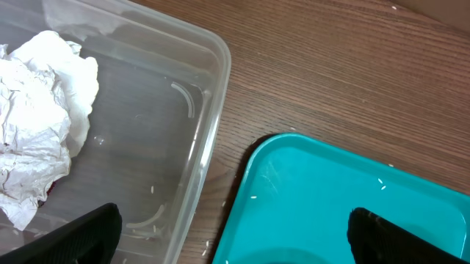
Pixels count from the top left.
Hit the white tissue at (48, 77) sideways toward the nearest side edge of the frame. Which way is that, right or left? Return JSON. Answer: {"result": "left"}
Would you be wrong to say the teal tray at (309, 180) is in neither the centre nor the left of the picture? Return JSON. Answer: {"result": "no"}
